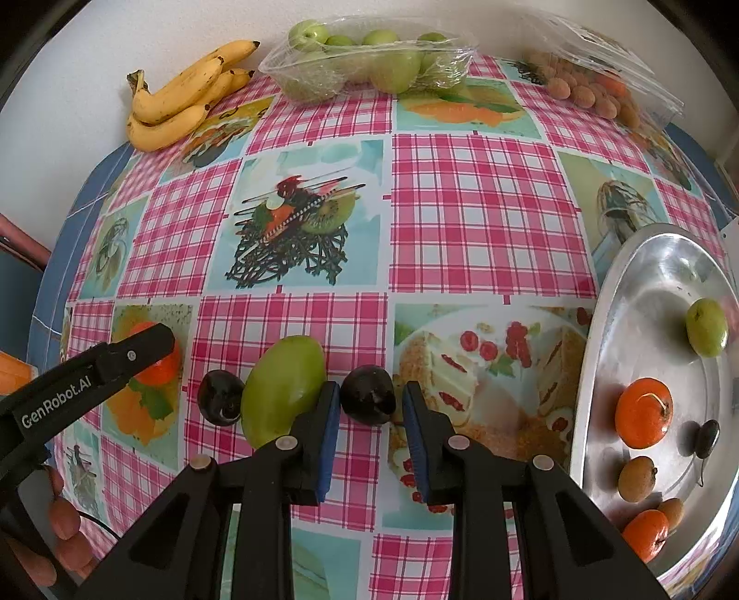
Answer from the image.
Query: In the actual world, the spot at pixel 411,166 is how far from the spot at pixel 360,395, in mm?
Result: 145 mm
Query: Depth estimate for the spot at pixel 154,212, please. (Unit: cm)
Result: 21 cm
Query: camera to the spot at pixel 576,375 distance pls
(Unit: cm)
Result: 12 cm
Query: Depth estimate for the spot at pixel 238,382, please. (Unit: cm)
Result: 13 cm
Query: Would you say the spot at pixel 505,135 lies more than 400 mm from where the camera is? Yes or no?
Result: no
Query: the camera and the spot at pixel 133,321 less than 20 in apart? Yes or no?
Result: yes
